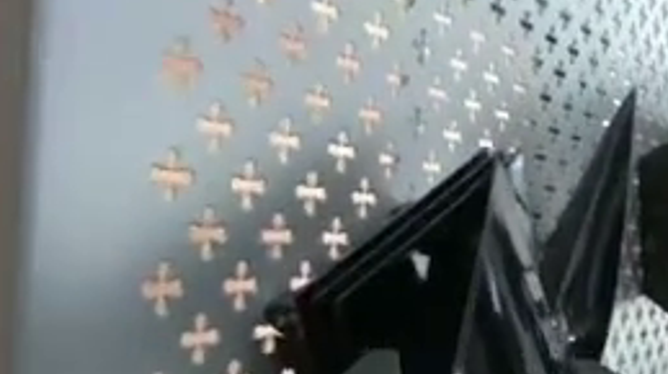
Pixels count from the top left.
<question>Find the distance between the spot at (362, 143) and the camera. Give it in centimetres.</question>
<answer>15.8 cm</answer>
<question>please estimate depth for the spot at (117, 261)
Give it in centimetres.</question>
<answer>11.5 cm</answer>
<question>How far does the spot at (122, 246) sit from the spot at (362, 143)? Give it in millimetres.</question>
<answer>57 mm</answer>
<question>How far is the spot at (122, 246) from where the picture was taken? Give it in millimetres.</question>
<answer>116 mm</answer>
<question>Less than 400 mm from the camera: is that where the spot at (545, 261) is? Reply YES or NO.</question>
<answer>YES</answer>
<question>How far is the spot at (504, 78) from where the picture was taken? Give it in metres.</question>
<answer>0.203 m</answer>
